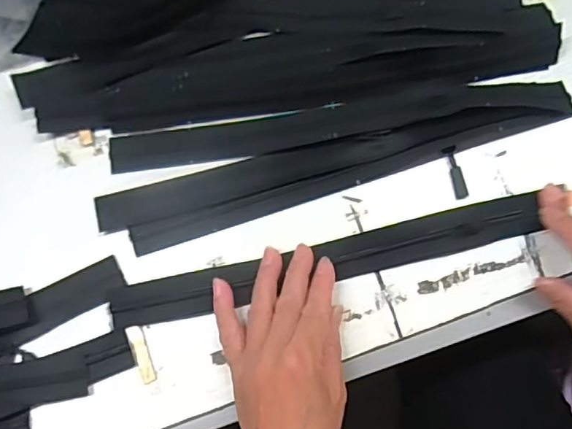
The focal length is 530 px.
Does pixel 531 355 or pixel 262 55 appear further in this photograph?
pixel 531 355

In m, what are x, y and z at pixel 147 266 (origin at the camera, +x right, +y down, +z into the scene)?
(-0.105, 0.040, 0.407)

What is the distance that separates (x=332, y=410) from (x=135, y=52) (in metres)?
0.321

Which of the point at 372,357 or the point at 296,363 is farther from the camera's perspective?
the point at 372,357

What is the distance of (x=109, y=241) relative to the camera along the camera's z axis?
0.411 m

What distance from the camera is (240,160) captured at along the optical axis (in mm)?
426

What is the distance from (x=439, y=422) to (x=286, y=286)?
0.859ft

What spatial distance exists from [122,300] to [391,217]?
0.212m

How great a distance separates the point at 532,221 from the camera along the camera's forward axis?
38.1 centimetres

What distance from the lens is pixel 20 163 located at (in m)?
0.437

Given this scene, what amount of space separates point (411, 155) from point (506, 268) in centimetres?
11.1

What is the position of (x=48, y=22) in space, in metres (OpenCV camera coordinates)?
(-0.185, -0.148, 0.440)

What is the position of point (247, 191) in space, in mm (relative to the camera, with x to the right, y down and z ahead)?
(-29, -17, 420)

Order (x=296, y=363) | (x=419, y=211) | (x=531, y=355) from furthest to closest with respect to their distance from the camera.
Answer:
(x=531, y=355), (x=419, y=211), (x=296, y=363)

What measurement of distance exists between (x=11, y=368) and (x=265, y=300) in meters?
0.195

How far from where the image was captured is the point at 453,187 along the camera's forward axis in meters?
0.405

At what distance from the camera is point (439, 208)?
0.404 m

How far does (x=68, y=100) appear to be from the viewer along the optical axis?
441 mm

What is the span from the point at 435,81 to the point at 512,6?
0.295ft

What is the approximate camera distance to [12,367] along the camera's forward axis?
15.34 inches

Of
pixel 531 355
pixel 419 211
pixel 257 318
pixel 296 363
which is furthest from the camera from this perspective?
pixel 531 355

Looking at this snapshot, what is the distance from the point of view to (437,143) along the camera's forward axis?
412 mm

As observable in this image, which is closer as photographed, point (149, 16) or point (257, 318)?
point (257, 318)
